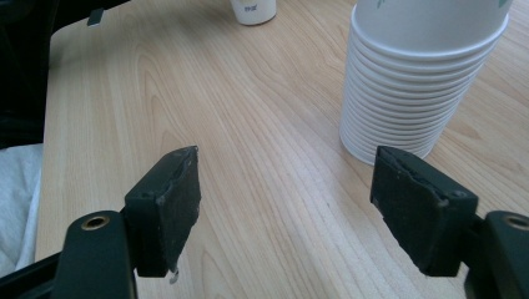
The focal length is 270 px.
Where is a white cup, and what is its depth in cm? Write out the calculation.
Location: (260, 13)
Endpoints: (235, 12), (275, 12)
Size in the image = 275 - 235 = 40 px
True size ≈ 4.9 cm
Depth = focal length · true size / size in the image = 270 · 4.9 / 40 = 33.1 cm
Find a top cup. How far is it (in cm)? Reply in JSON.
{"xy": [421, 26], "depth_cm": 11.8}
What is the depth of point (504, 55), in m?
0.249
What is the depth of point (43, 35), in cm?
32.3
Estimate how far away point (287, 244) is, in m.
0.186
